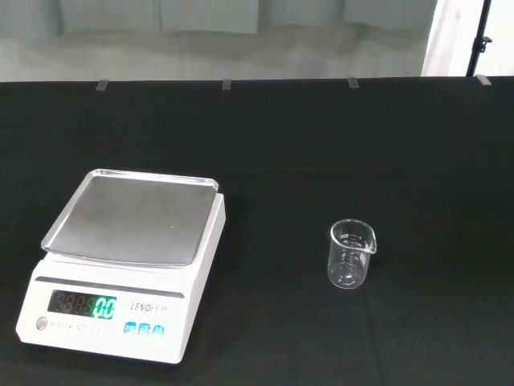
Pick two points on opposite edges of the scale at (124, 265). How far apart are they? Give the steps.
Physical size ≈ 19.8 cm
Edge pixels: (43, 238), (204, 287)
Size in the image = √((204 − 43)² + (287 − 238)²) = 168 px
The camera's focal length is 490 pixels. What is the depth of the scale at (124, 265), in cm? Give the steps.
Distance = focal length × physical size / size in the image = 490 × 19.8 / 168 = 57.8 cm
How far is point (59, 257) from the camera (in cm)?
57.7
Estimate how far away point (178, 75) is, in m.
1.37
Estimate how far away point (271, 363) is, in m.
0.54
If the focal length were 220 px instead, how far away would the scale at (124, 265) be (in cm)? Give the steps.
Distance = focal length × physical size / size in the image = 220 × 19.8 / 168 = 25.9 cm
